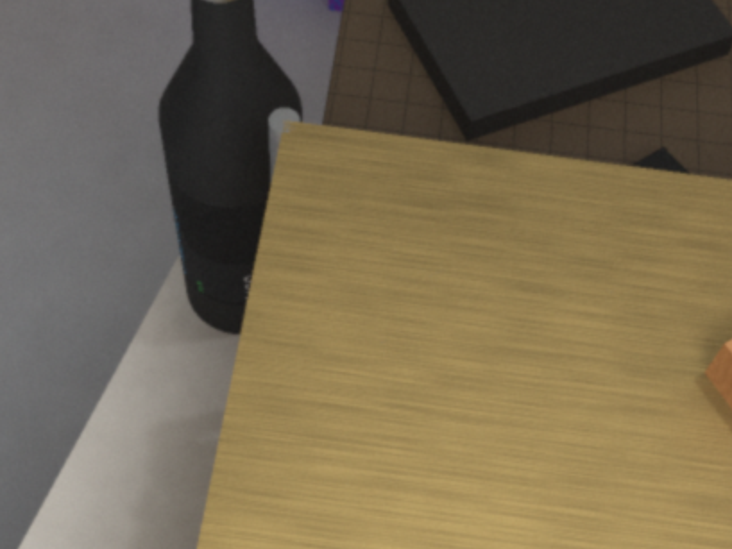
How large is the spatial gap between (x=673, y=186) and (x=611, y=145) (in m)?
0.385

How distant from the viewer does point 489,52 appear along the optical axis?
866 mm

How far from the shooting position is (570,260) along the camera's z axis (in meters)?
0.465

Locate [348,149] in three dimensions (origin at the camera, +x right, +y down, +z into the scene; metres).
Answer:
(-0.007, -0.051, 0.486)

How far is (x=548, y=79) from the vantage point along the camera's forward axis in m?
0.857

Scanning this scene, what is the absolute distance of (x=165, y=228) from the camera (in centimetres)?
188.5

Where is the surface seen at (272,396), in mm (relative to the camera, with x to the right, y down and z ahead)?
(-34, 44, 429)

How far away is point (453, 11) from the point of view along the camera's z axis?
885 mm

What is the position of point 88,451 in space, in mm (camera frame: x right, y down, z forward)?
(-169, 108, 723)

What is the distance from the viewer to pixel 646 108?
88.1 centimetres

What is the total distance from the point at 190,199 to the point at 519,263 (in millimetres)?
241

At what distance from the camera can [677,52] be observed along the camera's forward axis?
2.874 ft

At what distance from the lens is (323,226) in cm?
46.7

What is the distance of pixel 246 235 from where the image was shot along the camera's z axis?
66.4 centimetres
